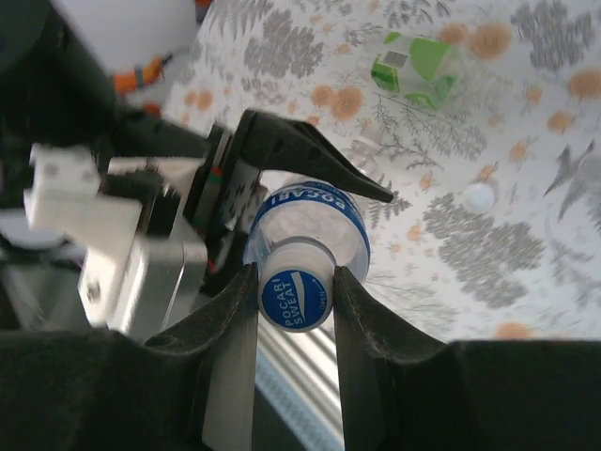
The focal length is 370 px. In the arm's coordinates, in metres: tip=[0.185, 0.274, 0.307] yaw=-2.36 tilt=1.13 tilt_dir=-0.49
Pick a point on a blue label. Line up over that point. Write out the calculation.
Blue label: pixel (314, 194)
Spot straight below the gripper: (298, 271)
Error right in the image ≈ -0.007 m (as if seen from straight overhead; perspective puts the point's pixel right of the landing spot)
Error up in the image ≈ 0.037 m
Image right, in the arm's axes = (cos(yaw), sin(yaw)) = (cos(-2.36), sin(-2.36)) = (-0.710, -0.704)
Image up, in the arm's axes = (-sin(yaw), cos(yaw)) = (0.704, -0.710)
Move = error right × image right + error up × image up = -0.007 × (-0.710, -0.704) + 0.037 × (0.704, -0.710) = (0.031, -0.021) m
Target = tip + move = (0.185, 0.274) + (0.031, -0.021) = (0.216, 0.253) m
Distance to move = √(0.031² + (-0.021)²) = 0.037 m
Lined up to begin with (within 0.02 m)? 0.037 ≥ 0.02, so no
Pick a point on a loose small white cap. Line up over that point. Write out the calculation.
Loose small white cap: pixel (479, 195)
Spot straight below the gripper: (298, 271)
Error right in the image ≈ 0.041 m
Error up in the image ≈ 0.090 m
Image right, in the arm's axes = (cos(yaw), sin(yaw)) = (cos(-2.36), sin(-2.36)) = (-0.710, -0.704)
Image up, in the arm's axes = (-sin(yaw), cos(yaw)) = (0.704, -0.710)
Move = error right × image right + error up × image up = 0.041 × (-0.710, -0.704) + 0.090 × (0.704, -0.710) = (0.034, -0.093) m
Target = tip + move = (0.185, 0.274) + (0.034, -0.093) = (0.219, 0.181) m
Distance to move = √(0.034² + (-0.093)²) = 0.099 m
Lined up to begin with (within 0.02 m)? 0.099 ≥ 0.02, so no
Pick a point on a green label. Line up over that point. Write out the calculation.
Green label: pixel (413, 70)
Spot straight below the gripper: (298, 271)
Error right in the image ≈ -0.004 m
Error up in the image ≈ 0.214 m
Image right, in the arm's axes = (cos(yaw), sin(yaw)) = (cos(-2.36), sin(-2.36)) = (-0.710, -0.704)
Image up, in the arm's axes = (-sin(yaw), cos(yaw)) = (0.704, -0.710)
Move = error right × image right + error up × image up = -0.004 × (-0.710, -0.704) + 0.214 × (0.704, -0.710) = (0.153, -0.149) m
Target = tip + move = (0.185, 0.274) + (0.153, -0.149) = (0.338, 0.125) m
Distance to move = √(0.153² + (-0.149)²) = 0.214 m
Lined up to begin with (within 0.02 m)? 0.214 ≥ 0.02, so no
